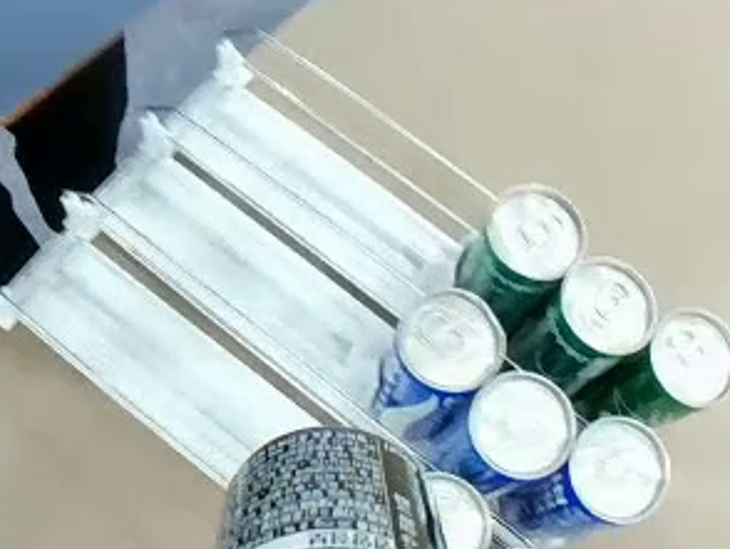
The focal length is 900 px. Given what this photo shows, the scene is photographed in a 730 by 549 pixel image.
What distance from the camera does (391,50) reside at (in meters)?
0.648

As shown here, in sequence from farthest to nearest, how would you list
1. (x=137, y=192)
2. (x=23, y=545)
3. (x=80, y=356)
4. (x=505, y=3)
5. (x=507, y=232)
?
(x=505, y=3)
(x=137, y=192)
(x=80, y=356)
(x=23, y=545)
(x=507, y=232)

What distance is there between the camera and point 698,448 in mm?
567

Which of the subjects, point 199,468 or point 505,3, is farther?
point 505,3

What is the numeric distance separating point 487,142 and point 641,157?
0.387 ft

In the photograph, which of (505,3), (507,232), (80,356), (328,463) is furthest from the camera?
(505,3)

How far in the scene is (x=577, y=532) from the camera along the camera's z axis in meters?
0.458

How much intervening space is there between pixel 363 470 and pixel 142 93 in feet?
5.290

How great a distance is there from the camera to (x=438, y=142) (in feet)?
2.047

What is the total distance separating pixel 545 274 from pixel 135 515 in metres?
0.281

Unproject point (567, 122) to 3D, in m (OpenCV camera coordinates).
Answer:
(0.148, -0.113, 0.642)

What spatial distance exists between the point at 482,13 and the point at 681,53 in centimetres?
16.5

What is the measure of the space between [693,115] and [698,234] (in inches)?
4.03

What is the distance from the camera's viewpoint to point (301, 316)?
563 millimetres

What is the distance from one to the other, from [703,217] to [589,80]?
0.134 meters

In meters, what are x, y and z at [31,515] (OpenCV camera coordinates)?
(-0.205, 0.145, 0.507)

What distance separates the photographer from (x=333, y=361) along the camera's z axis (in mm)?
555

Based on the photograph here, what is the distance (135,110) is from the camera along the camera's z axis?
166.5 cm

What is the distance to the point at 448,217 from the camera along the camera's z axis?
1.980 feet

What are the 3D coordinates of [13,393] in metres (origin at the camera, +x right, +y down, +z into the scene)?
(-0.222, 0.072, 0.532)

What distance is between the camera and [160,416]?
0.531 metres

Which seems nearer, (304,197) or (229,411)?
(229,411)

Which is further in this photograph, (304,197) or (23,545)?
(304,197)
